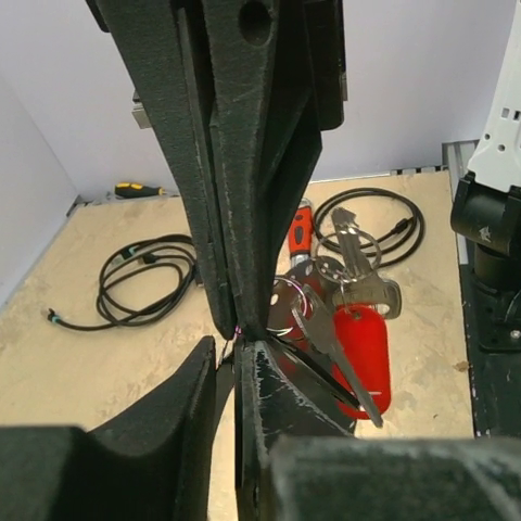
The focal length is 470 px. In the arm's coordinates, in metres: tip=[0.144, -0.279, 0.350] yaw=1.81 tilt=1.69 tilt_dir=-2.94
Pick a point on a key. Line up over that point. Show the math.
Key: at (317, 326)
Going straight down, the gripper lands at: (233, 341)
Gap right in the picture ≈ 0.025 m
Gap up in the picture ≈ 0.010 m
Picture right, in the arm's axes = (cos(yaw), sin(yaw)) = (cos(1.81), sin(1.81)) = (-0.237, 0.972)
Picture up, in the arm's axes = (-sin(yaw), cos(yaw)) = (-0.972, -0.237)
Move = gap right × picture right + gap up × picture up = 0.025 × (-0.237, 0.972) + 0.010 × (-0.972, -0.237) = (-0.016, 0.022) m
New position = tip + move = (0.144, -0.279) + (-0.016, 0.022) = (0.128, -0.257) m
Distance to move = √((-0.016)² + 0.022²) = 0.027 m
Lined up already (within 0.02 m)? 0.027 ≥ 0.02, so no
